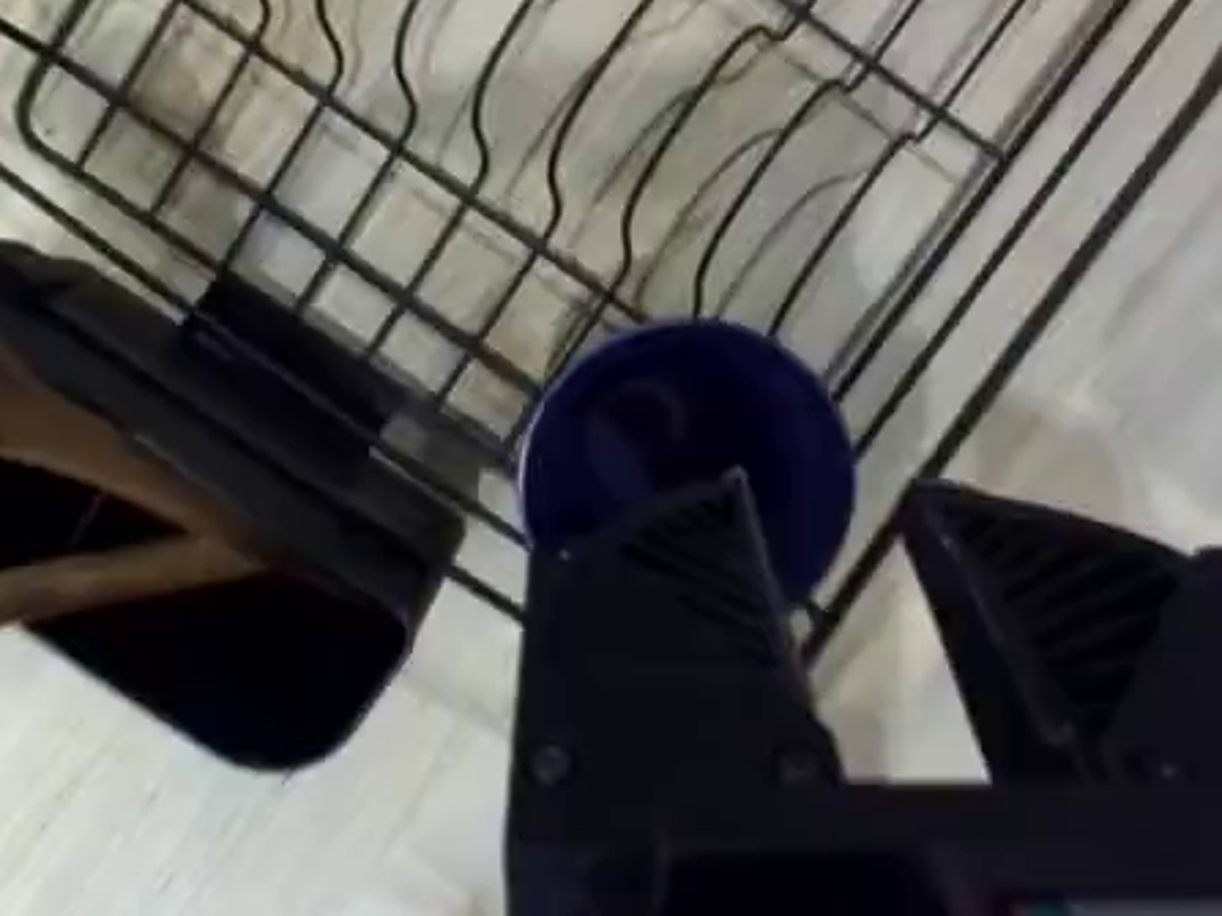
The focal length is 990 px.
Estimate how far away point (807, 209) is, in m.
0.340
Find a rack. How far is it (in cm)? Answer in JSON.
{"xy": [419, 121], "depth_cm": 33.6}
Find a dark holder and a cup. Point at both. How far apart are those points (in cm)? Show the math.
Dark holder: pixel (296, 671), depth ≈ 25.5 cm
Cup: pixel (676, 425), depth ≈ 26.0 cm
Difference in the image plane ≈ 11.6 cm
Depth difference = 26.0 - 25.5 = 0.5 cm
Distance = √(difference in the image plane² + depth difference²) = √(11.6² + 0.5²) = 11.6 cm
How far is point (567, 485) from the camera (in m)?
0.247
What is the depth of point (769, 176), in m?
0.339
